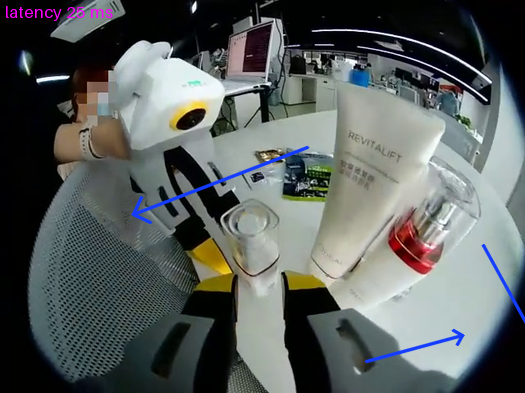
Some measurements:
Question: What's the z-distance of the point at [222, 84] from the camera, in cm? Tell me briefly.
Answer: 55.3 centimetres from the camera.

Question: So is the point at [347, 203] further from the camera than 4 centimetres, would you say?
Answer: Yes.

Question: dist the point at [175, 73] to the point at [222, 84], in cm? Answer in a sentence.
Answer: It comes to 60.4 centimetres.

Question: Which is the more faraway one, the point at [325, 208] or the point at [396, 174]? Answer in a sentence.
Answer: The point at [325, 208] is the farther one.

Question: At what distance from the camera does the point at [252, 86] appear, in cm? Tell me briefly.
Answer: Approximately 45.5 centimetres.

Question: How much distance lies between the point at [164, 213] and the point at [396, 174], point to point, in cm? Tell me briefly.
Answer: Straight line: 14.9 centimetres.

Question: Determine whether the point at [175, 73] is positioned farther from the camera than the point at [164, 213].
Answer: No.

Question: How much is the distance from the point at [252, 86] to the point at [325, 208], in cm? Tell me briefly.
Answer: About 48.6 centimetres, straight-line.

